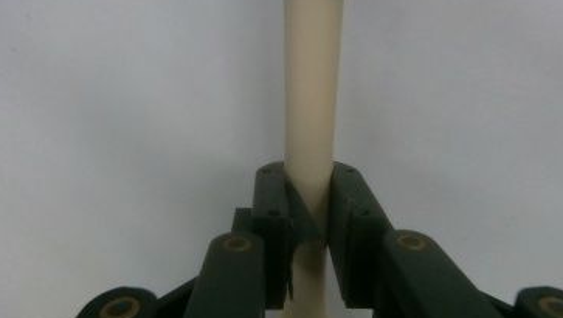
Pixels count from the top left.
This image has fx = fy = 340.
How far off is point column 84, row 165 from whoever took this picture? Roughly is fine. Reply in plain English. It's about 13 cm away.
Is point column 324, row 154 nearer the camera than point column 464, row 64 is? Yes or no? Yes.
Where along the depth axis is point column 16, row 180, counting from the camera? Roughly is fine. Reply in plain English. 13 cm from the camera.
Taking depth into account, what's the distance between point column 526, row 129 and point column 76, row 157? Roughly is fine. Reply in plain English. Looks like 18 cm.
